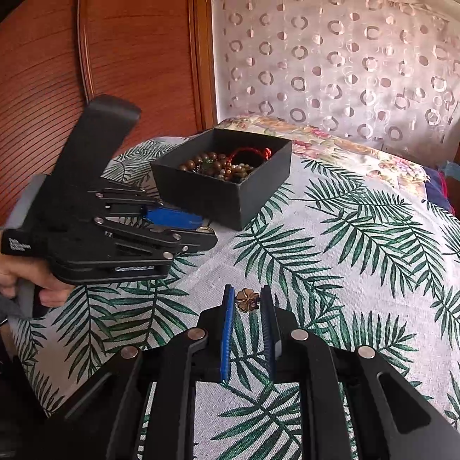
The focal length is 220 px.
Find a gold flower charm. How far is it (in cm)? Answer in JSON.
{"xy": [247, 300], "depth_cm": 12.2}
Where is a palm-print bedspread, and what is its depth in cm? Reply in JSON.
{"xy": [369, 264], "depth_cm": 18.8}
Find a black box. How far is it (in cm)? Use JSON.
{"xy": [229, 203], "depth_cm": 20.4}
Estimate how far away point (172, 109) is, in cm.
104.9
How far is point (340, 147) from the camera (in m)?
1.108
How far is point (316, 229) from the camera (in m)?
0.224
